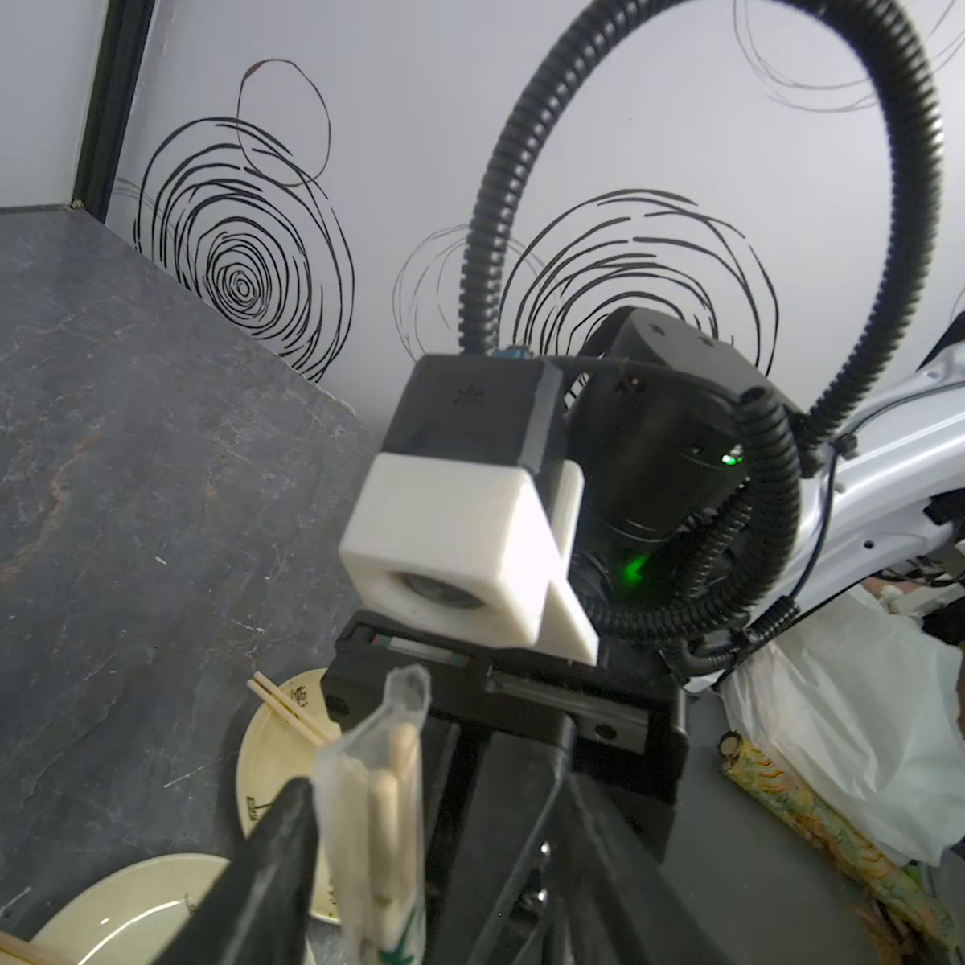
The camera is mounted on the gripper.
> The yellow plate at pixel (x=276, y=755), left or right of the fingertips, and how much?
Left 104 mm.
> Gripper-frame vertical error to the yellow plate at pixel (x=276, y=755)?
Down 219 mm.
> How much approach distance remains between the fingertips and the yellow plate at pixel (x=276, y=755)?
Roughly 180 mm.
